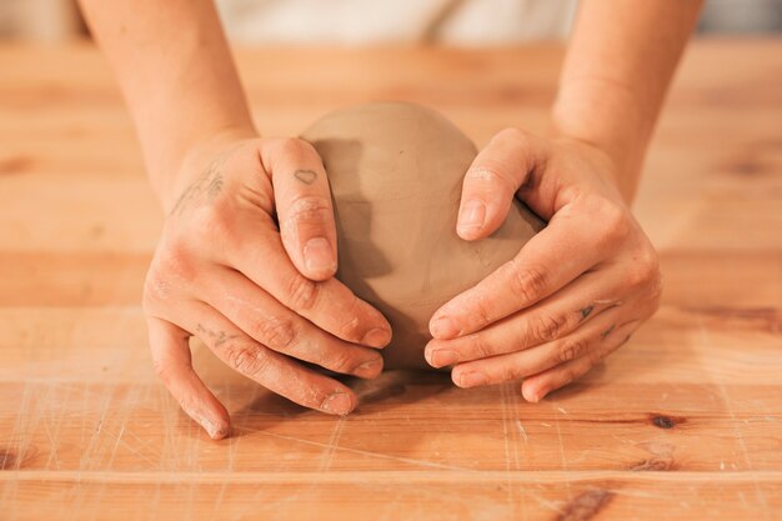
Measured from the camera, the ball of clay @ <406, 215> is 58.8 cm away.
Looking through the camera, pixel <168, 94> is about 67.1 cm away.
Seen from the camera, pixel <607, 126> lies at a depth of 67.0 cm.
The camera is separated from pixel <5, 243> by 75.0 cm.
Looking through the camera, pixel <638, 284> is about 59.9 cm away.
